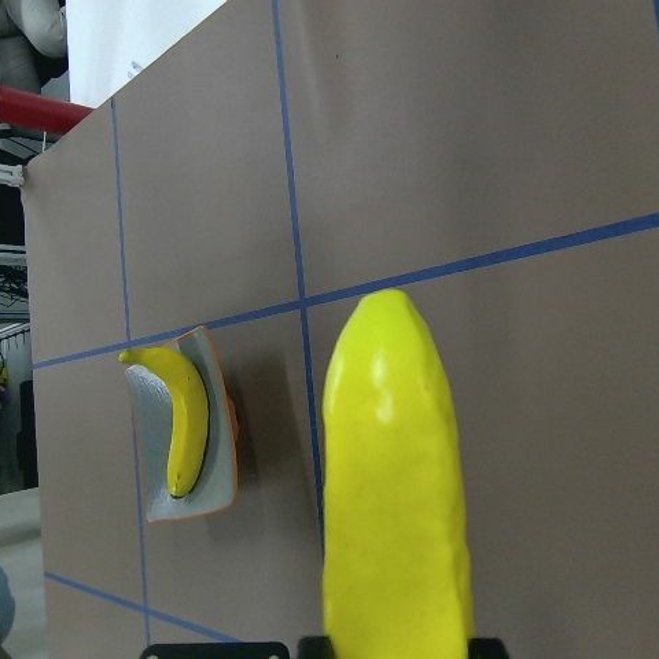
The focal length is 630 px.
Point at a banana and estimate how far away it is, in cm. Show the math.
Location: (164, 363)
Endpoints: (152, 347), (199, 472)
Span in the image = √((199 − 152)² + (472 − 347)²) = 134 px
True span ≈ 15.9 cm
Distance = focal length × true span ÷ span in the image = 630 × 15.9 ÷ 134 = 74.8 cm
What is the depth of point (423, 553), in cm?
14.3
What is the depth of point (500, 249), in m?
0.531
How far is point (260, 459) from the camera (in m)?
0.755
